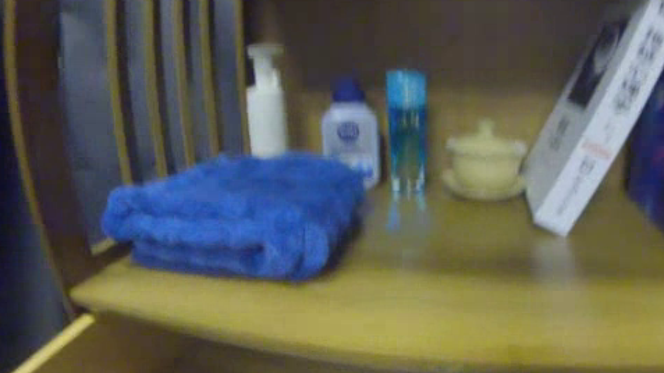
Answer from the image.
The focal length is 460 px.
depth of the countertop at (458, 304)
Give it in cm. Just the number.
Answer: 26.8
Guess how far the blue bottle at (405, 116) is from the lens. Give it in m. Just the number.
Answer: 0.427
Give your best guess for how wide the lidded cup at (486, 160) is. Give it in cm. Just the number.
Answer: 7.6
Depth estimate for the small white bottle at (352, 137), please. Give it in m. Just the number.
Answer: 0.464
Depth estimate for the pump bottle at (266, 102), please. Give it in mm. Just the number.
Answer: 458
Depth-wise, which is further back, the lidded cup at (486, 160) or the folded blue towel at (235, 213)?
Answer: lidded cup
